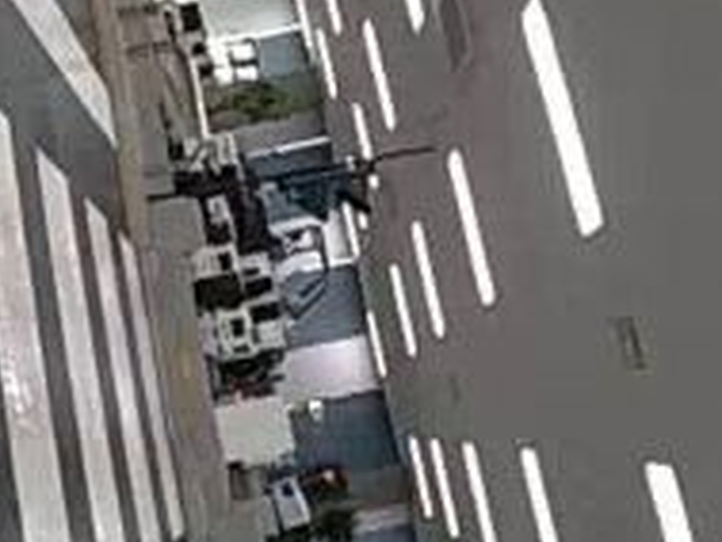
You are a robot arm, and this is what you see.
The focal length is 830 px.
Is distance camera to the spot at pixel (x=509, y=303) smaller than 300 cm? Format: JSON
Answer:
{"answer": false}
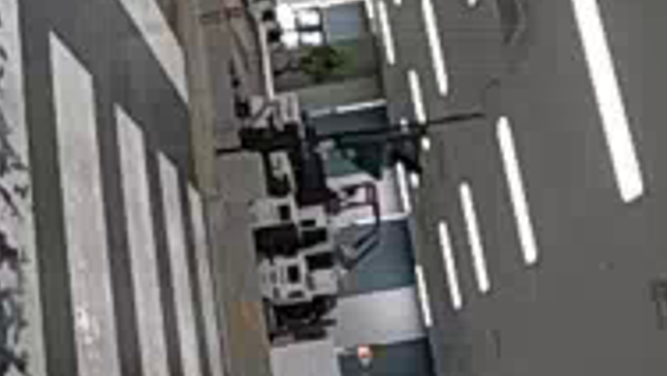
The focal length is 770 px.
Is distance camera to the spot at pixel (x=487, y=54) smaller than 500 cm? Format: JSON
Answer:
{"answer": false}
